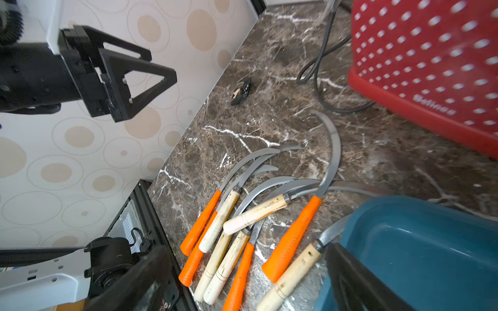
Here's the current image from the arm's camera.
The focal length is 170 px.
alignment move for the orange handle located at (274, 268)? (in centimetres)
Right: 4.0 cm / down: 19.1 cm
alignment move for the orange-handled sickle located at (185, 276)? (in centimetres)
Left: 13.1 cm / down: 28.2 cm
Robot, how far forward along the gripper's axis is the orange handle located at (274, 268) from your fingertips? (in centimetres)
11.3 cm
The orange-handled sickle located at (185, 276): how far in front of the fingers, along the direction the hand points? (in centimetres)
15.2 cm
